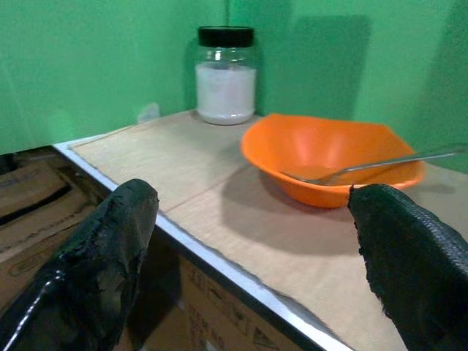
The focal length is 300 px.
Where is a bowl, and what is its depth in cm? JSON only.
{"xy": [329, 158], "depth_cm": 36.1}
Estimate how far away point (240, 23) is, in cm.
53.2
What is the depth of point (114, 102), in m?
0.48
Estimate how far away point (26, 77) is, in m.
0.40
